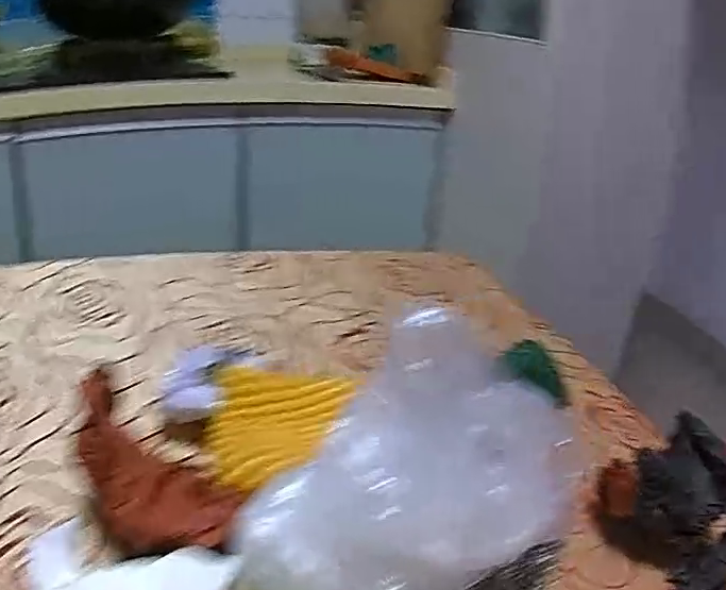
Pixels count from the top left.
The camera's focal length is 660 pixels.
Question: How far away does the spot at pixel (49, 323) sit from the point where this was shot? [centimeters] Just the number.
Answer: 41.9

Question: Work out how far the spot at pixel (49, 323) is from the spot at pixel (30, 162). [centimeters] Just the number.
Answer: 60.6

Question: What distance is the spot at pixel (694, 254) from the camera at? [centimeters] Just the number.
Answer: 226.6

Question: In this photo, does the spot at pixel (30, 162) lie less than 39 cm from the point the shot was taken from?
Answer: No.

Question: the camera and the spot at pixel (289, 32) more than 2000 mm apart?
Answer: No.

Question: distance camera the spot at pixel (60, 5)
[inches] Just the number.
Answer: 39.6

